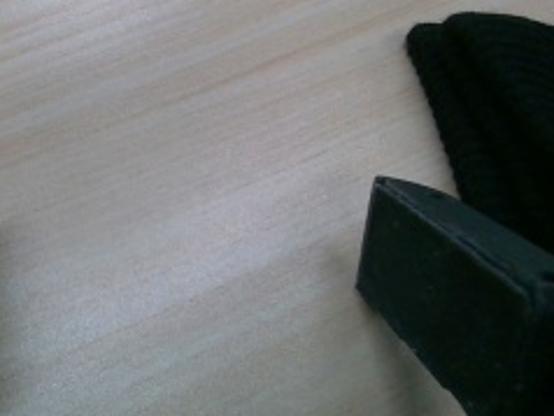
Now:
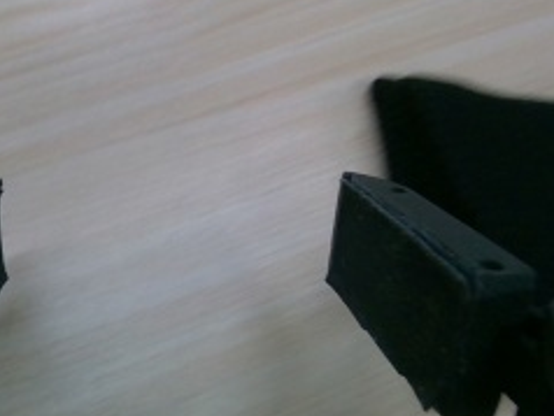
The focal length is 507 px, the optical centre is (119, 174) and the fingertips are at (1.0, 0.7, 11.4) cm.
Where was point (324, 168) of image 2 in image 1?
[367, 129]
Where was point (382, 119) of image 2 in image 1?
[422, 73]
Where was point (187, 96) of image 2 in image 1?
[204, 64]
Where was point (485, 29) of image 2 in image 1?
out of view
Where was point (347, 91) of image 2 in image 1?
[385, 44]
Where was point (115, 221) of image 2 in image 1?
[135, 205]
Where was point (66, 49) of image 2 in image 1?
[66, 27]
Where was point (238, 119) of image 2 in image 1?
[264, 84]
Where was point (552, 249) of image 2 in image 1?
out of view
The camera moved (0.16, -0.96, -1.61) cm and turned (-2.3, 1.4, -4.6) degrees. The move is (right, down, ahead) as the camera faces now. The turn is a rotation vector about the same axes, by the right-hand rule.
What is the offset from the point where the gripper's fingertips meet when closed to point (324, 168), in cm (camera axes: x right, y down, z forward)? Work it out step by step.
Match in image 1: (367, 129)
Lens distortion: small
Corrected for the turn = (367, 129) rotated by (2.3, -1.4, 4.6) degrees = (356, 128)
Parallax in y = 128 − 168 = -40 px
Pixels from centre = 128 − 174 = -46 px
Depth = (focal length × move down − pixels from centre × move ahead) / parallax = (507 × (-0.96) − (-46) × (-1.61)) / (-40) = (-486.72 − 74.06) / (-40) = -560.78 / (-40) = 14.0 cm
Right of the camera = (x − centre x) × depth / focal length = (324 − 119) × 14.0 / 507 = 5.7 cm
Down from the camera = (y − centre y) × depth / focal length = (168 − 174) × 14.0 / 507 = -0.2 cm
From the fingertips = (right, down, depth) − fingertips = (5.7, -0.2, 14.0) − (1.0, 0.7, 11.4) = (4.7, -0.9, 2.6) cm
Between the fingers? no
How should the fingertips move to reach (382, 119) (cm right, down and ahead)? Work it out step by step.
Match in image 1: (422, 73)
Lens distortion: small
Corrected for the turn = (422, 73) rotated by (2.3, -1.4, 4.6) degrees = (416, 77)
Parallax in y = 77 − 119 = -42 px
Pixels from centre = 77 − 174 = -97 px
Depth = (focal length × move down − pixels from centre × move ahead) / parallax = (507 × (-0.96) − (-97) × (-1.61)) / (-42) = (-486.72 − 156.17) / (-42) = -642.89 / (-42) = 15.3 cm
Right of the camera = (x − centre x) × depth / focal length = (382 − 119) × 15.3 / 507 = 7.9 cm
Down from the camera = (y − centre y) × depth / focal length = (119 − 174) × 15.3 / 507 = -1.7 cm
From the fingertips = (right, down, depth) − fingertips = (7.9, -1.7, 15.3) − (1.0, 0.7, 11.4) = (6.9, -2.4, 3.9) cm
Between the fingers? no
